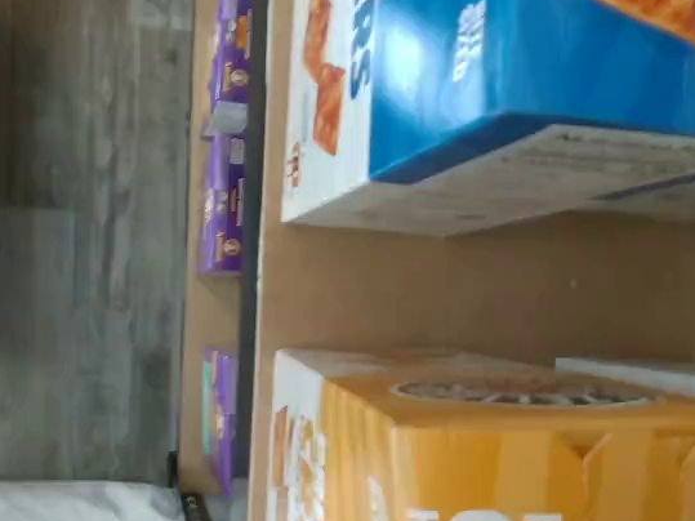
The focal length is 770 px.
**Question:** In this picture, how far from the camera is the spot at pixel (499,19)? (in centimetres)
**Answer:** about 13.2 centimetres

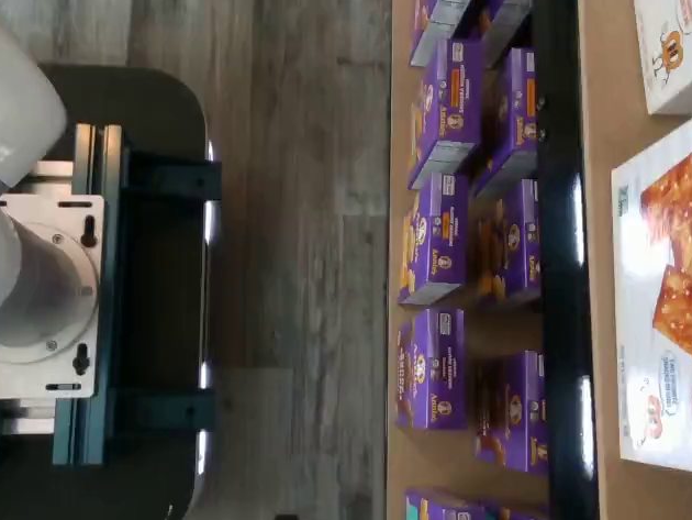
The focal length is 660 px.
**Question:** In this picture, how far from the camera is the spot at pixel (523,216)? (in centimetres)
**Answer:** about 82.0 centimetres

